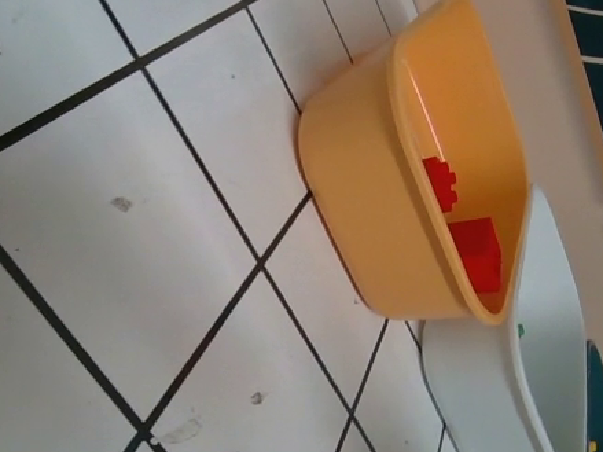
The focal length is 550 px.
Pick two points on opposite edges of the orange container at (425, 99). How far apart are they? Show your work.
True size ≈ 14.0 cm
Opposite edges: (377, 50), (463, 316)
Size in the image = √((463 − 377)² + (316 − 50)²) = 280 px
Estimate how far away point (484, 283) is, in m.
0.316
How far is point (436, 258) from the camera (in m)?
0.265
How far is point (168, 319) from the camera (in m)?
0.201
